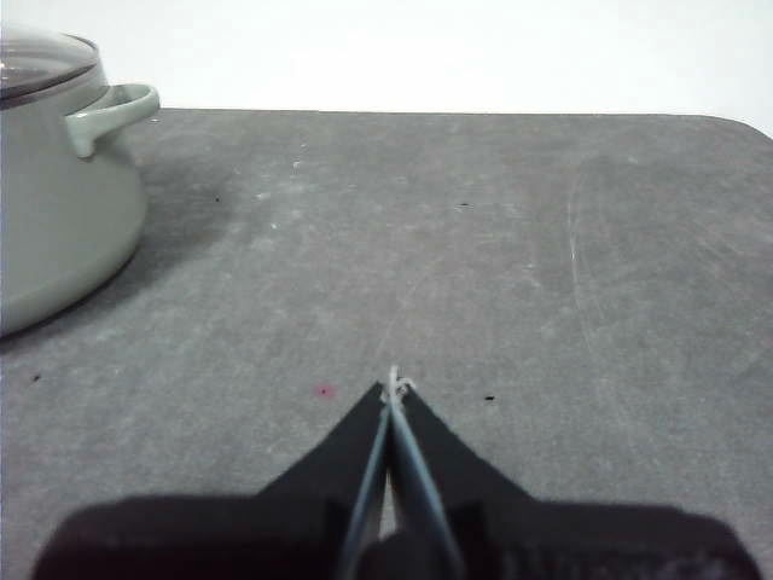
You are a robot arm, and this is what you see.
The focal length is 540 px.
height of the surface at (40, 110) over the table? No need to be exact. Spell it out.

thirteen centimetres

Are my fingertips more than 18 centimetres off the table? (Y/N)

N

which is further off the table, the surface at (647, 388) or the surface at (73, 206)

the surface at (73, 206)

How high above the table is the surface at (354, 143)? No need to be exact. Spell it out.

zero centimetres

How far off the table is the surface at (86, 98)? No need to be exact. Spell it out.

twelve centimetres

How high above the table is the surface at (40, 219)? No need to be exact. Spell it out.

seven centimetres

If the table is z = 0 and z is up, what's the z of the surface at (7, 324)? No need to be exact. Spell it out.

two centimetres

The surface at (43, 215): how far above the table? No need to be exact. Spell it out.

seven centimetres

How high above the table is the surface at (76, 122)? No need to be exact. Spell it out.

twelve centimetres

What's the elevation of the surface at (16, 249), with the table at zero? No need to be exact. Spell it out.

six centimetres

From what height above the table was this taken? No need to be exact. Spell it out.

twenty-one centimetres

